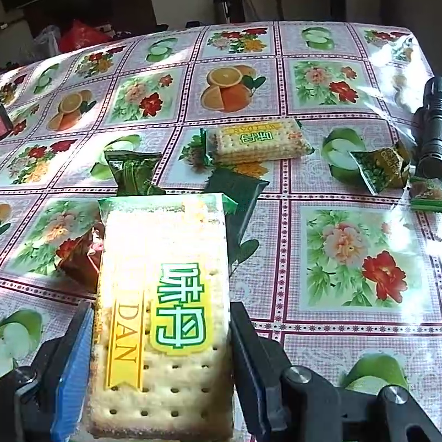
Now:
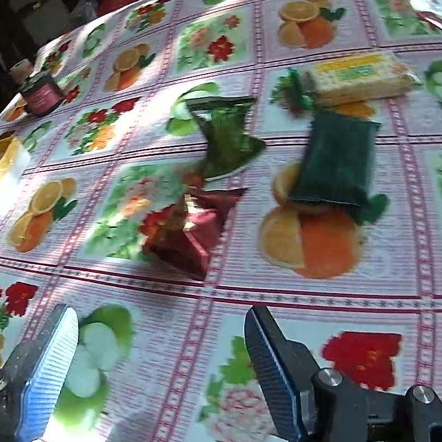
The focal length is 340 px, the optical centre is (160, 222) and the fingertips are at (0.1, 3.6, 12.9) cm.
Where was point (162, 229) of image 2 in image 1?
[72, 253]
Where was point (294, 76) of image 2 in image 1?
[203, 137]
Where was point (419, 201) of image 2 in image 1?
[286, 246]
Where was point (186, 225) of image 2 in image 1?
[89, 251]
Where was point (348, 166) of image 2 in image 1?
[227, 216]
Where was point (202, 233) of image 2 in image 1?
[100, 258]
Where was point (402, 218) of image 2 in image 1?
[268, 259]
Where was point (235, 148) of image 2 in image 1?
[139, 194]
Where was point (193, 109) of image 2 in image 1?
[110, 159]
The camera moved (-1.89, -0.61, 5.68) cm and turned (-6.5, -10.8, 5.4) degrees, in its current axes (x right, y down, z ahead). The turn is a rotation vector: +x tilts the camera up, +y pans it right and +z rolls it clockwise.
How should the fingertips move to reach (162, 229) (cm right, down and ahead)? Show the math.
Same point in image 1: (72, 253)
Lens distortion: too large to triangulate
Depth by eye ≈ 19.7 cm
Right of the camera = (x − centre x) × depth / focal length = (162 − 160) × 19.7 / 340 = 0.1 cm
Down from the camera = (y − centre y) × depth / focal length = (229 − 222) × 19.7 / 340 = 0.4 cm
Offset = (right, down, depth) − fingertips = (0.1, 0.4, 19.7) − (0.1, 3.6, 12.9) = (0.0, -3.2, 6.8) cm
If I closed now, would that point be between the fingertips? no
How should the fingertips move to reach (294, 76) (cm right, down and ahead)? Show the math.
Same point in image 1: (203, 137)
Lens distortion: too large to triangulate
Depth by eye ≈ 25.5 cm
Right of the camera ≈ 11.4 cm
Down from the camera ≈ -12.4 cm
Offset = (right, down, depth) − fingertips = (11.4, -12.4, 25.5) − (0.1, 3.6, 12.9) = (11.3, -16.0, 12.6) cm
If I closed now, would that point be between the fingertips? no
